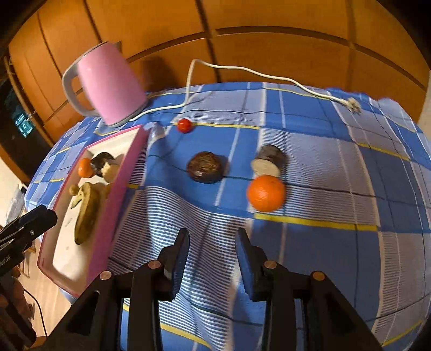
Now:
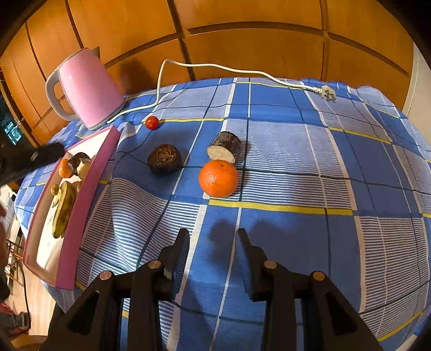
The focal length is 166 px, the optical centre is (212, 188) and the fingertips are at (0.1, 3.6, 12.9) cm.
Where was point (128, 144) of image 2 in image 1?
[160, 148]
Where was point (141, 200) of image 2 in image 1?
[182, 210]
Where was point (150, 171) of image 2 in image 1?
[190, 179]
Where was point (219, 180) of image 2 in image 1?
[270, 196]
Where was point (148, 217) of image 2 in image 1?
[191, 229]
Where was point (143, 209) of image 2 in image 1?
[185, 219]
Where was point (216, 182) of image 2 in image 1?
[267, 198]
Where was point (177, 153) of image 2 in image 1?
[219, 162]
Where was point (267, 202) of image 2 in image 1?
[308, 218]
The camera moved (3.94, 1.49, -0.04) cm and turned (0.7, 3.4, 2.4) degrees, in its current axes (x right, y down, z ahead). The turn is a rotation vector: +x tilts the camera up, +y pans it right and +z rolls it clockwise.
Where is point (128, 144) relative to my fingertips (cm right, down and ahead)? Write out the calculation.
Match in image 1: (160, 148)
Lens distortion: too large to triangulate
Depth ≈ 24.0 cm
Right of the camera ≈ -13.6 cm
Down from the camera ≈ -7.1 cm
From the fingertips = (right, down, depth) - fingertips = (-13.6, -7.1, 24.0) - (0.1, 3.6, 12.9) = (-13.7, -10.7, 11.1) cm
Between the fingers? no
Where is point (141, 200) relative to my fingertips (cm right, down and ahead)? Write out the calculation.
Match in image 1: (182, 210)
Lens distortion: too large to triangulate
Depth ≈ 16.9 cm
Right of the camera ≈ -7.7 cm
Down from the camera ≈ 1.3 cm
From the fingertips = (right, down, depth) - fingertips = (-7.7, 1.3, 16.9) - (0.1, 3.6, 12.9) = (-7.8, -2.3, 4.0) cm
Between the fingers? no
